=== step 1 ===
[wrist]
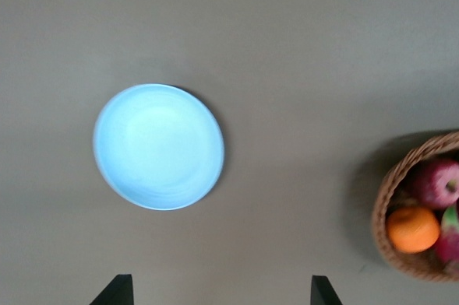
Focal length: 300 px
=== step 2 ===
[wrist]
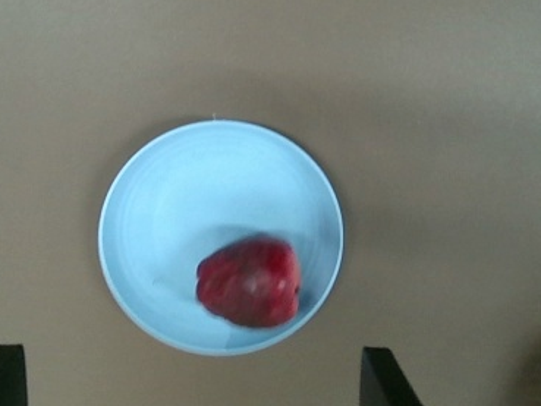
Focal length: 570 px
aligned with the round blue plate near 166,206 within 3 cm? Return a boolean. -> False
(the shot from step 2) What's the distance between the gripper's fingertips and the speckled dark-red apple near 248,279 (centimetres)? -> Roughly 27.2 cm.
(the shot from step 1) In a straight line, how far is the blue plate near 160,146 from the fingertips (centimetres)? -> Roughly 36.0 cm.
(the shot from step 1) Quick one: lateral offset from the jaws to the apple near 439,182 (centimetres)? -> 28.1 cm to the right.
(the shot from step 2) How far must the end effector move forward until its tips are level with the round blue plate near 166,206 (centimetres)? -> Roughly 31.3 cm.
